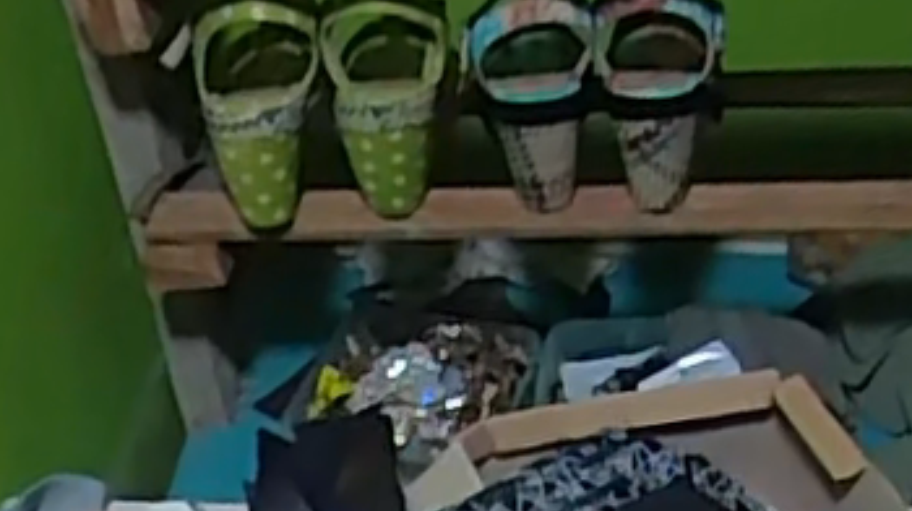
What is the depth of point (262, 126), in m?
0.919
